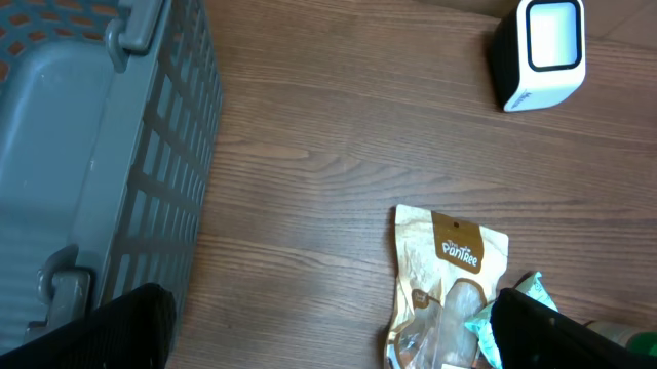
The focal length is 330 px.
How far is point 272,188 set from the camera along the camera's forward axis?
0.41m

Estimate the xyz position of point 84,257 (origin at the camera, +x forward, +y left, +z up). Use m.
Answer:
(0.130, 0.097, -0.028)

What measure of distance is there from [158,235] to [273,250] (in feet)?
0.61

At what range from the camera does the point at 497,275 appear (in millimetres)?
404

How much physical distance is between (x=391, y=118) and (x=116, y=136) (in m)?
0.35

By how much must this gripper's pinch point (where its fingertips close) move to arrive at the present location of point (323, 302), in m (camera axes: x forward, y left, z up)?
(0.293, 0.006, -0.103)

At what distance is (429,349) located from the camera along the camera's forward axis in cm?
35.9

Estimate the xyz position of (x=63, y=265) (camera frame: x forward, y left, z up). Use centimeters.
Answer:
(12.3, 10.0, -3.0)

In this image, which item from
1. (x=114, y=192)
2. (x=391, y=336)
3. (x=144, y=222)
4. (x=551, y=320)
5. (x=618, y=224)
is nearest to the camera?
(x=551, y=320)

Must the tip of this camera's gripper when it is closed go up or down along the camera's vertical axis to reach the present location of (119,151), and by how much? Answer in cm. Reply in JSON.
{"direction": "up", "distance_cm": 4.8}

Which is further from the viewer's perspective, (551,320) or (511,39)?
(511,39)

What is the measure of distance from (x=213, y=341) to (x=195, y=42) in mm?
307

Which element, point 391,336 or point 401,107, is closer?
point 391,336

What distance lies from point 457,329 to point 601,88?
41.1 cm

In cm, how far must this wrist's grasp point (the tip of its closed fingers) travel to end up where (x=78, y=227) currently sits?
10.8

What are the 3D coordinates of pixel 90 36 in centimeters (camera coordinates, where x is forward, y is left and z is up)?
(39.7, 28.8, 18.0)

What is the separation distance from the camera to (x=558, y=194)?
44.4 centimetres

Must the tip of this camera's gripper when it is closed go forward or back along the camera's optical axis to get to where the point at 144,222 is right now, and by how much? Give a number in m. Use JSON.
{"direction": "forward", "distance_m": 0.096}

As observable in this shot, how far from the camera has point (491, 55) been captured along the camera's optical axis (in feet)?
1.54

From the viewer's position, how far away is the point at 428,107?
45.1cm

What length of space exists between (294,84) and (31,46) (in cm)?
31.2

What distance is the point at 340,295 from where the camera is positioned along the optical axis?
1.284 feet

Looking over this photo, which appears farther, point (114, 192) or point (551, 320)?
point (114, 192)

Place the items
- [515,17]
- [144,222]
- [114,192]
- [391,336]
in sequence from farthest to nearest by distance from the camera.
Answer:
1. [515,17]
2. [391,336]
3. [144,222]
4. [114,192]

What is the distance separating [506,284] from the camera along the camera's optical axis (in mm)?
413

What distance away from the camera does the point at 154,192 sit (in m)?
0.20

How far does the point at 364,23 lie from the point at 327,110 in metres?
0.14
